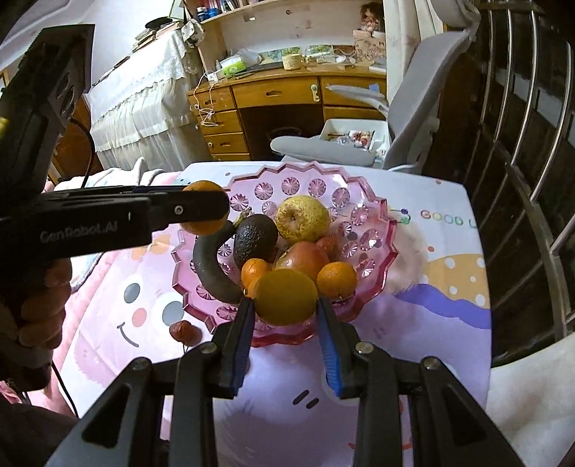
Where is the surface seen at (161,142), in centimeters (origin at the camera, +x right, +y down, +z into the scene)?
(-90.5, -66.9, 140.8)

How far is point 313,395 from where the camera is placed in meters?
0.203

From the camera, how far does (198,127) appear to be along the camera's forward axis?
137.3 cm

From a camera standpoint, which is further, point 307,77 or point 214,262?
point 307,77

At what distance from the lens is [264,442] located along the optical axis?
17.2cm

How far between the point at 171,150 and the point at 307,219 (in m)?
1.562

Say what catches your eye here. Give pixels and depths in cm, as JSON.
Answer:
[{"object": "yellow-orange citrus", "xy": [286, 296], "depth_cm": 11.3}, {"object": "small reddish fruit", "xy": [186, 332], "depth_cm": 25.4}, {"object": "pink cartoon cloth", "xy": [436, 278], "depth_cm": 26.3}]

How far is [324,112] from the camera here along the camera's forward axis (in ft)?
3.409

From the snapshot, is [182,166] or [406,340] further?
[182,166]

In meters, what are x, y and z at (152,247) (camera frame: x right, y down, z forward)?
(-0.261, 0.025, 0.396)

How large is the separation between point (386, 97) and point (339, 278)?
0.962 meters

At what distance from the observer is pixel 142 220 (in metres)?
0.077

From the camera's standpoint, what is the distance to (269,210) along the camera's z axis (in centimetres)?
36.8

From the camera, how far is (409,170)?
50.5 cm

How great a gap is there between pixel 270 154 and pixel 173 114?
746 mm

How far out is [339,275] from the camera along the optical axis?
21.2 centimetres

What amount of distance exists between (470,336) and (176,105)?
1706mm

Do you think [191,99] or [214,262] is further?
[191,99]
